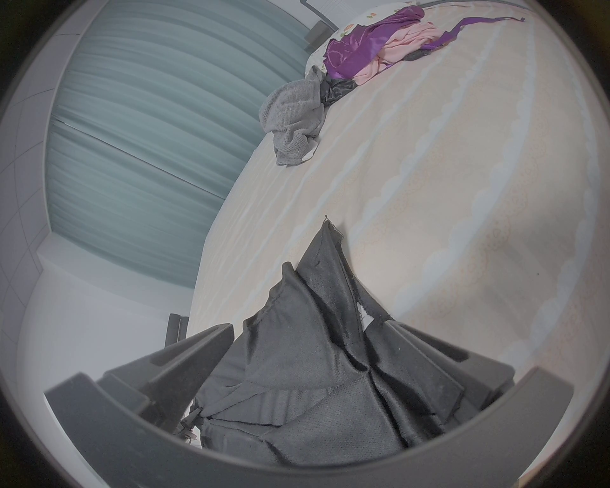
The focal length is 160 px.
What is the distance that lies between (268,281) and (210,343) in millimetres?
175

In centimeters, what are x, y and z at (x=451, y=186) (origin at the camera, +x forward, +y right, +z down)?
(9.4, 11.0, -4.3)

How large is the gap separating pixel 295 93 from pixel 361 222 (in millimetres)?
351

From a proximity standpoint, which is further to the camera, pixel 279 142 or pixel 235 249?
pixel 235 249

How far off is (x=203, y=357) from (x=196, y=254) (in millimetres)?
2182

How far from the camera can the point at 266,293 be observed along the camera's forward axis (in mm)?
235

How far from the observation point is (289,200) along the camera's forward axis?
0.923 ft

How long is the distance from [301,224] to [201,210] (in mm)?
1666

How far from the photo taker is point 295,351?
5.37 inches

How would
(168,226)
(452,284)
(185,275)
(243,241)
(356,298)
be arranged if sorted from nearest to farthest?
(452,284)
(356,298)
(243,241)
(168,226)
(185,275)

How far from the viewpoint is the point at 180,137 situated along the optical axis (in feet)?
3.284

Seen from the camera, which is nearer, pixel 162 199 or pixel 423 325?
pixel 423 325

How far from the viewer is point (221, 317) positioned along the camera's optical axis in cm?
35.2

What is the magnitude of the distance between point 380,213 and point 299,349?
0.468 ft

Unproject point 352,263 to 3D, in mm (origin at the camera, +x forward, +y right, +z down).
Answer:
(143, 43, 17)

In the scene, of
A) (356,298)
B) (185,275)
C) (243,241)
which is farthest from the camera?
(185,275)

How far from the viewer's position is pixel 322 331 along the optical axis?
12.3 centimetres

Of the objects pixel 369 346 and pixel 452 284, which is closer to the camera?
pixel 452 284

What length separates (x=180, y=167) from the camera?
3.808ft

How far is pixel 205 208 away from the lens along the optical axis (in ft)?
4.890

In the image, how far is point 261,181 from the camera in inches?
19.11

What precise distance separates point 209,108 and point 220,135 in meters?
0.246

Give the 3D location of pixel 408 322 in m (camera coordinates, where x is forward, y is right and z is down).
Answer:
(0.092, 0.069, 0.052)
